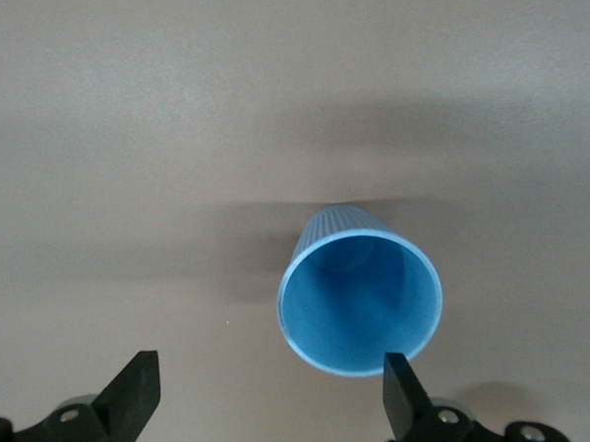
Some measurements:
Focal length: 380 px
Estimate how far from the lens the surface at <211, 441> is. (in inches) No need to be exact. 14 inches.
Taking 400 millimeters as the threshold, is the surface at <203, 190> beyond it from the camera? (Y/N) N.
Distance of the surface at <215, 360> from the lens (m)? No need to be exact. 0.32 meters.
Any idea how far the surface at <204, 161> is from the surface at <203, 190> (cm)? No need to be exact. 2 centimeters.
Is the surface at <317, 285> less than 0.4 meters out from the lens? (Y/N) Y.
